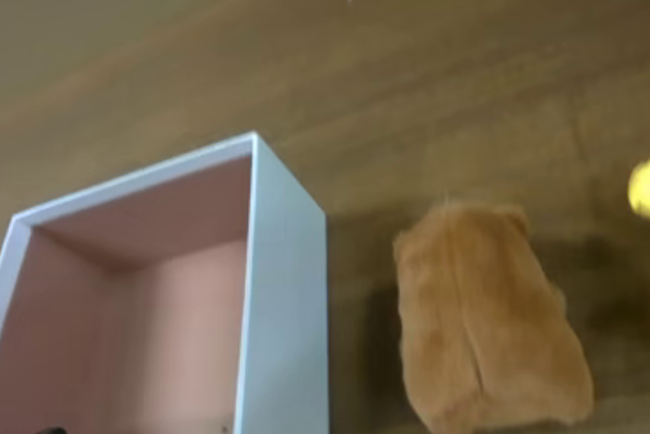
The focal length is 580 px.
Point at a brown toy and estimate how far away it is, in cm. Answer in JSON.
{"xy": [496, 367], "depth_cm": 23.0}
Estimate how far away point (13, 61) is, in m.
0.637
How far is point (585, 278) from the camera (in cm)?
30.6
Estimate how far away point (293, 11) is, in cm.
53.3
